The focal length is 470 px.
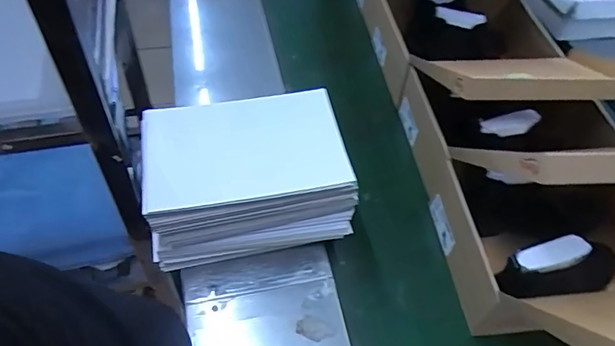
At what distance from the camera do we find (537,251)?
2.127ft

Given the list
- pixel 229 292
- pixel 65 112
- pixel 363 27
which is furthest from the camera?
pixel 363 27

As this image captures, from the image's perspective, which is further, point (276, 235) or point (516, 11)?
point (516, 11)

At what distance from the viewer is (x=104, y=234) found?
0.943m

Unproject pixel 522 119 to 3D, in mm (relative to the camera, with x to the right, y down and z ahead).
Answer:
(368, -92, 812)

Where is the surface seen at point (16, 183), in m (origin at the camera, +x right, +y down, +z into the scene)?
(-0.557, 0.019, 0.906)

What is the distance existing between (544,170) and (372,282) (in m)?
0.344

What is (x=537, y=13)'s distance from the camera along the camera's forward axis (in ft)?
3.770

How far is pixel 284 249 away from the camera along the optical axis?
2.550 ft

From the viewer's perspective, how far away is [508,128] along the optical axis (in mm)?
806

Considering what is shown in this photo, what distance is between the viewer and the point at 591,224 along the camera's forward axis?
835mm

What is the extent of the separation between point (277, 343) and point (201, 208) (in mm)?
225

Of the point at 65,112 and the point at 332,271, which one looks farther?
the point at 332,271

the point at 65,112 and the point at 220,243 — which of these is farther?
the point at 220,243

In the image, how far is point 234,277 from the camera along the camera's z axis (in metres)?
0.745

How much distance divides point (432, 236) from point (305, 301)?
0.956 ft

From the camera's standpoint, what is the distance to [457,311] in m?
0.768

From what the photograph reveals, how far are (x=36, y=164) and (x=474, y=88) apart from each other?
794mm

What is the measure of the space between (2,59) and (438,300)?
0.737 meters

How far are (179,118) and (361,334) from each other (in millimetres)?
448

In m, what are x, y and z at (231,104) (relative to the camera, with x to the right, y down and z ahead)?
(-0.124, -0.112, 0.777)

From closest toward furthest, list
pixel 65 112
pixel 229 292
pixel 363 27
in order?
pixel 65 112, pixel 229 292, pixel 363 27

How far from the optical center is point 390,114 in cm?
105.8
